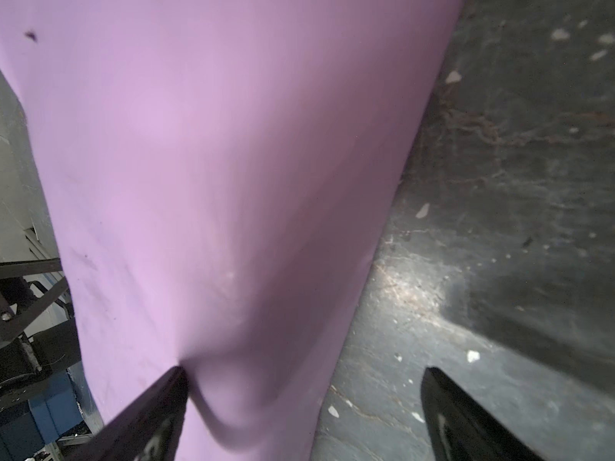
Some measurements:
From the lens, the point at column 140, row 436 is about 66 mm away.
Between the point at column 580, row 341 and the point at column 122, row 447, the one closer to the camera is the point at column 122, row 447.
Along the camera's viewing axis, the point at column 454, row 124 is 93 mm out.
